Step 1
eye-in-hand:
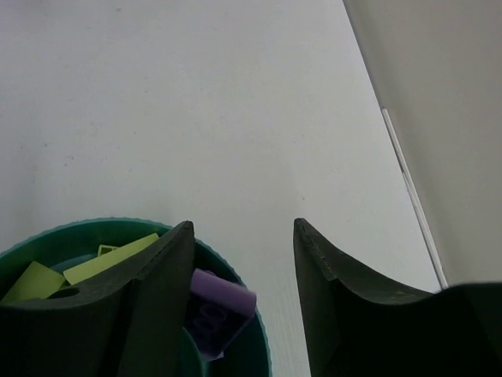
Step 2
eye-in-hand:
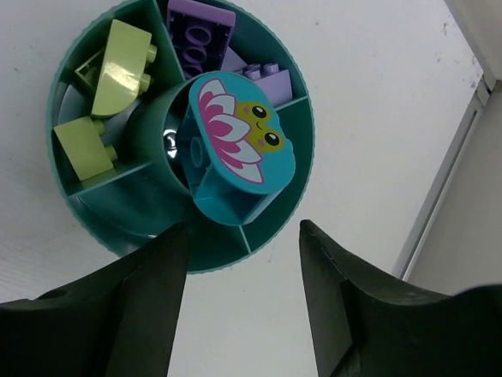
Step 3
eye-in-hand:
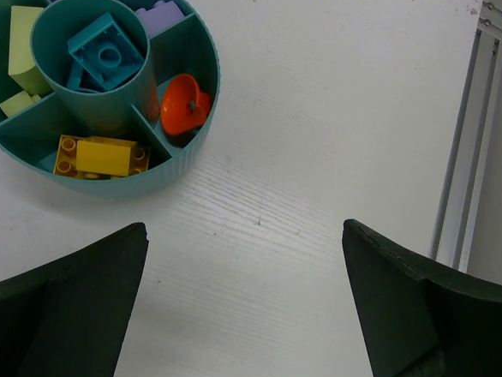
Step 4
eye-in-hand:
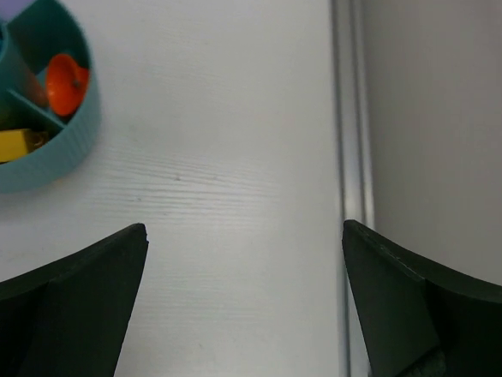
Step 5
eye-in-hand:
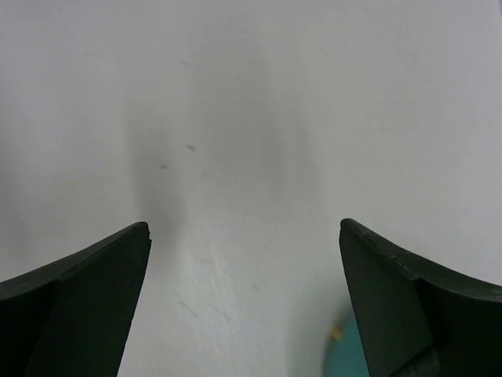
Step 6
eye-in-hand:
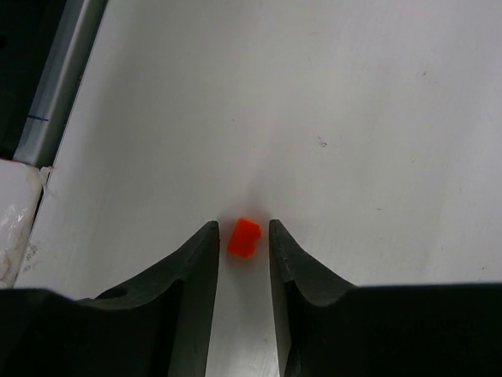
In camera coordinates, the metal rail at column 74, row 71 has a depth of 16 centimetres.
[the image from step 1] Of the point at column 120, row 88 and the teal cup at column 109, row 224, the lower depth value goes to the teal cup at column 109, row 224.
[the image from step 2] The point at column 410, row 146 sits 42 centimetres from the camera.
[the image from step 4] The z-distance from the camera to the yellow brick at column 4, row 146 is 22 centimetres.
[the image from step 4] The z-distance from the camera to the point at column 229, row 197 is 35 centimetres.
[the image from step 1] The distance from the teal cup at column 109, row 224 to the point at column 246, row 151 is 18 centimetres.
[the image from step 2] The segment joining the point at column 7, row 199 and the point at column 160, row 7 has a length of 16 centimetres.
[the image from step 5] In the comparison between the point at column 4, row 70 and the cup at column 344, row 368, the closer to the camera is the point at column 4, row 70.
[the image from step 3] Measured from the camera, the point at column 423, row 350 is 8 centimetres away.
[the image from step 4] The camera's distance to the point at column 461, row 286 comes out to 7 centimetres.
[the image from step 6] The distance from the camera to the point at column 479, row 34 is 17 centimetres.
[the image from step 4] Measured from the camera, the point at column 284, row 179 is 37 centimetres away.
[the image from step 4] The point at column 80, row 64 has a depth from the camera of 28 centimetres.
